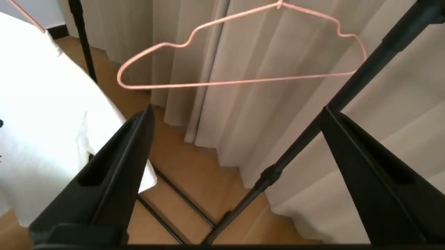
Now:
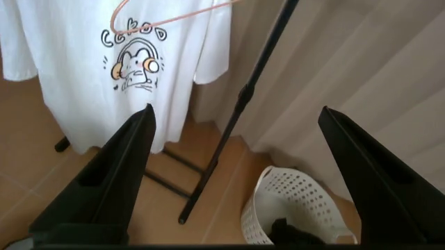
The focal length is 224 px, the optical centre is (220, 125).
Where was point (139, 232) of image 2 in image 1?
out of view
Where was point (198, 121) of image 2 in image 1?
[221, 165]
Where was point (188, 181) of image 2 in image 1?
[196, 232]
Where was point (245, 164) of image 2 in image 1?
[263, 224]
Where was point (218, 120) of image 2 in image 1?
[243, 169]
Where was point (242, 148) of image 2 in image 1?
[263, 205]
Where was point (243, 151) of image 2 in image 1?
[263, 209]
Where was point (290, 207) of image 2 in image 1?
out of view
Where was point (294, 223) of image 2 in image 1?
out of view
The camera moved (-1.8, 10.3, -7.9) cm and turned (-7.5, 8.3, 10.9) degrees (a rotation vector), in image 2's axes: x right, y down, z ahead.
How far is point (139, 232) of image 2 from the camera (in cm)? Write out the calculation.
Same point in image 1: out of view, so can't triangulate
Depth by eye ≈ 104.8 cm
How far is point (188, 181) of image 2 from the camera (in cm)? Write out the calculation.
Same point in image 1: (196, 232)
Lens distortion: small
Without the rotation = (196, 232) rotated by (7.5, -8.3, -10.9) degrees = (182, 205)
Shift in y = 205 − 181 = 24 px
Pixels from centre = 205 − 125 = 80 px
Depth = (focal length × move down − pixels from centre × move ahead) / shift = (224 × 10.3 − 80 × (-7.9)) / 24 = (2307.2 − (-632)) / 24 = 2939.2 / 24 = 122.5 cm
